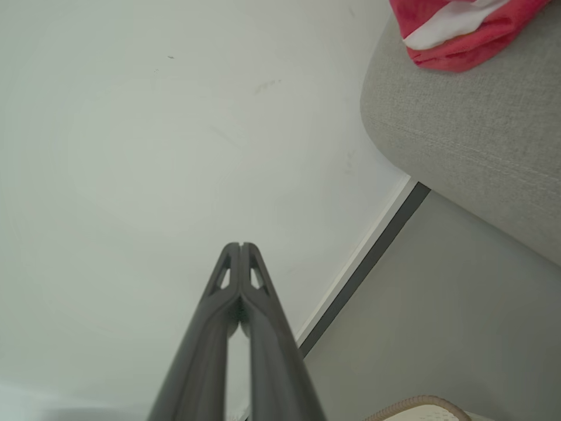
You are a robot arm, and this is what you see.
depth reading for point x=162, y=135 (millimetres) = 519
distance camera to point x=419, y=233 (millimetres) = 677
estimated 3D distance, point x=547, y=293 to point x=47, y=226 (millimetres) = 891
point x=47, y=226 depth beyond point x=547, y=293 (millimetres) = 112
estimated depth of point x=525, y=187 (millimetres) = 201
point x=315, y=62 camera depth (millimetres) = 525
